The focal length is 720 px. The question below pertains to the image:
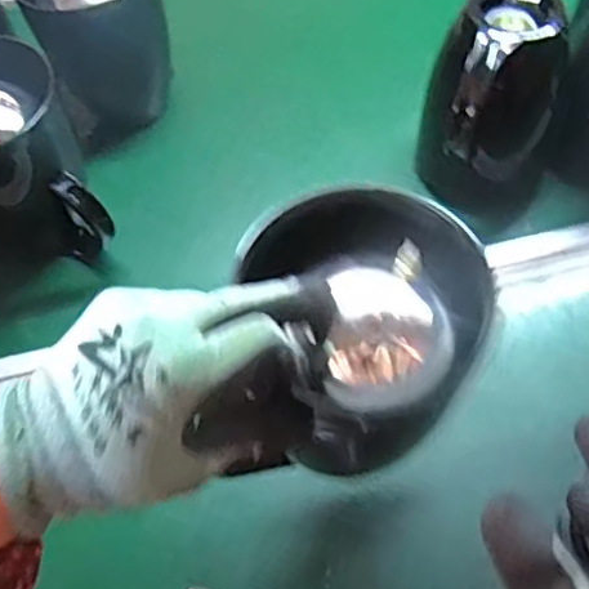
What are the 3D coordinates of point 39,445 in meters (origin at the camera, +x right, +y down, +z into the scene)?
(-0.102, 0.060, 0.295)

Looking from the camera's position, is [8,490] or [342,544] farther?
[342,544]

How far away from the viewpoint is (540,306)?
656mm

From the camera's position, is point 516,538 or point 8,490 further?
point 8,490

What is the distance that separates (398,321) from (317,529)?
25.7cm

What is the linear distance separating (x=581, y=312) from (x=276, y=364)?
0.430 metres

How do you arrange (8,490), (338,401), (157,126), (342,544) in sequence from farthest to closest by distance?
(157,126), (342,544), (338,401), (8,490)

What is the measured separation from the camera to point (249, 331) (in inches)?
11.90

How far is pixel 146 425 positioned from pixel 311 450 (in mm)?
186

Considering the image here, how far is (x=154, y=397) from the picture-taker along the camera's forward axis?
281mm

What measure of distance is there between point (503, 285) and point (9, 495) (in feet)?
1.603

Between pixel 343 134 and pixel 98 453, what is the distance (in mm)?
613

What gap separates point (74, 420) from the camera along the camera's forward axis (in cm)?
29.0

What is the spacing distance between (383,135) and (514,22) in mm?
269

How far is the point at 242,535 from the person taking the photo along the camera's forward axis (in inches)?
22.35

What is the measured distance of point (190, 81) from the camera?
798 millimetres

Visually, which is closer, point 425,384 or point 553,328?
point 425,384

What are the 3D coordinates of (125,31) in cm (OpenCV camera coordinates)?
(-16.3, -25.5, 68.6)

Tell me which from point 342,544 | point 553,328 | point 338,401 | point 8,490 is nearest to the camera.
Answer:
point 8,490

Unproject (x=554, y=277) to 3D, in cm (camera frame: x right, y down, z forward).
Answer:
(24.5, -1.6, 67.3)

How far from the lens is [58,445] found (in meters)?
0.293

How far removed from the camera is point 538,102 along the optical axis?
615 millimetres

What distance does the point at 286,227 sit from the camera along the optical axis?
37.7 centimetres
